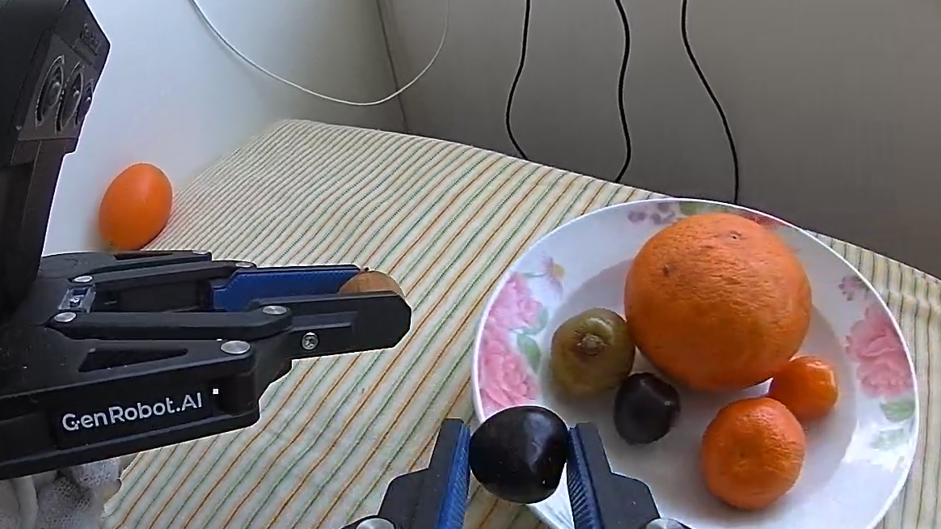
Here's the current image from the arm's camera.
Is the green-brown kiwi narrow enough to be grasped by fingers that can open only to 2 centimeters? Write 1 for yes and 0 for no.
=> 0
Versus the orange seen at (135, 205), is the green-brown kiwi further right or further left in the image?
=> Right.
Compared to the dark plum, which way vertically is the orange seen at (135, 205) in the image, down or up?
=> Up.
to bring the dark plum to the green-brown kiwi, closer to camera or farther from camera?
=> Farther.
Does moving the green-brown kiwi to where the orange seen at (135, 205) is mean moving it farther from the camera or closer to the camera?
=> Farther.
